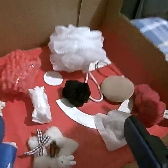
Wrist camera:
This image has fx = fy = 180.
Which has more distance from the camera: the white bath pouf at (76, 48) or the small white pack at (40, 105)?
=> the white bath pouf
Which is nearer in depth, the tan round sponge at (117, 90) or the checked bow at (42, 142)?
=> the checked bow
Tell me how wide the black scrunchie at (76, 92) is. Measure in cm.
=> 4.2 cm
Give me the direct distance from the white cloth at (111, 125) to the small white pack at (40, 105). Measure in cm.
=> 10.5 cm
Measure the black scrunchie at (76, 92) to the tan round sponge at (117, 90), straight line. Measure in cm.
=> 7.4 cm
